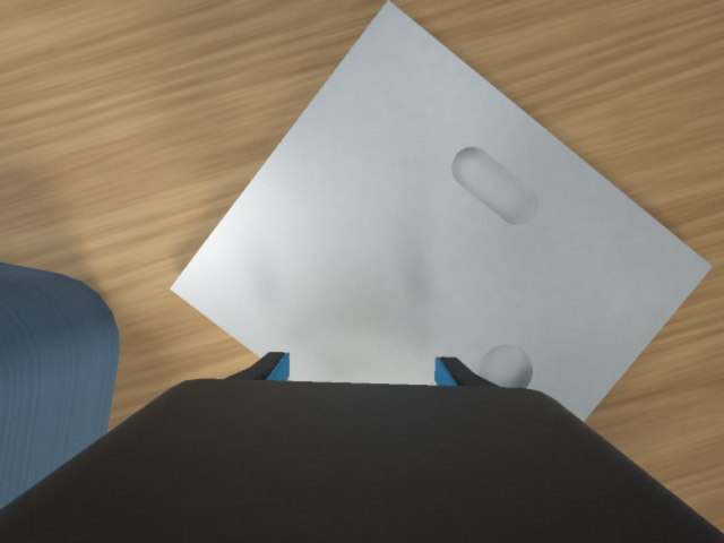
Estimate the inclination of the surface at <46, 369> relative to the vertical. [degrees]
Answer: 0
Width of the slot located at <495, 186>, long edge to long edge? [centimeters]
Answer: 2.0
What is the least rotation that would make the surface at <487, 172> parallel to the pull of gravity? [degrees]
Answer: 90
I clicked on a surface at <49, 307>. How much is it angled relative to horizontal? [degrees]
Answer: 90
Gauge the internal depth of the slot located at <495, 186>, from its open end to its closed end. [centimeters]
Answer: 0.5
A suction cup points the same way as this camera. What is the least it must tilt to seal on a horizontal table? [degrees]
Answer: 3
